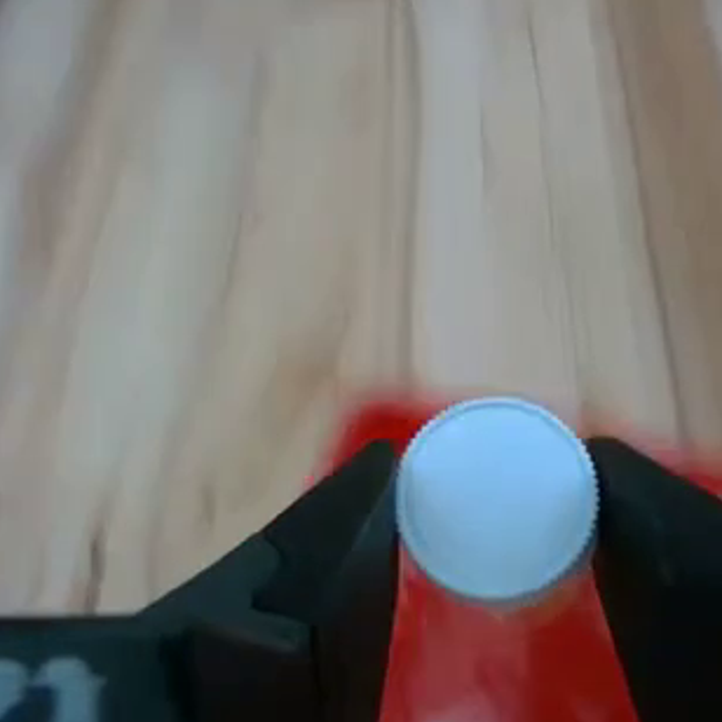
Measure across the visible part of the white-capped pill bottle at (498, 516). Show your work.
Real size ≈ 2.6 cm
Edge pixels: (498, 397), (498, 601)
Size in pixels = 601 - 397 = 204 px
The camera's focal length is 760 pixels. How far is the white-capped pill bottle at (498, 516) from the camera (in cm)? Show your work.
Depth = focal length · real size / size in pixels = 760 · 2.6 / 204 = 9.7 cm
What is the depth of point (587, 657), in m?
0.18
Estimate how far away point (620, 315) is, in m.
0.23
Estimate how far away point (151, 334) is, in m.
0.27
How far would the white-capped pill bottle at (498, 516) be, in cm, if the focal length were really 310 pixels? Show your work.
Depth = focal length · real size / size in pixels = 310 · 2.6 / 204 = 4.0 cm
